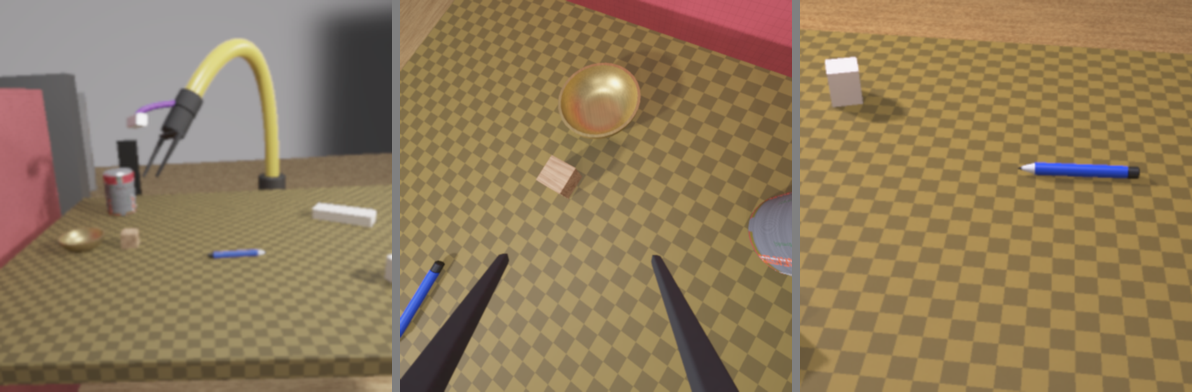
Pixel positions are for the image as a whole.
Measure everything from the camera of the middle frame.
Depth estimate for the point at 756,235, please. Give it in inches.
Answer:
7.2 inches
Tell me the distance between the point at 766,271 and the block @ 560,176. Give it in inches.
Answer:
8.4 inches
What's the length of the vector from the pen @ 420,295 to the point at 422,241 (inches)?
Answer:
2.5 inches
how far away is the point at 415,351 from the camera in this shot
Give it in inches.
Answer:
9.0 inches
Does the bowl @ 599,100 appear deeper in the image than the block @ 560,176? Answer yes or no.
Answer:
yes
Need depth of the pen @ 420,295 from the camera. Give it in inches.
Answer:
9.1 inches
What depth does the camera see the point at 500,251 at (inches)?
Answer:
9.3 inches
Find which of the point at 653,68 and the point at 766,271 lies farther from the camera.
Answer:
the point at 653,68
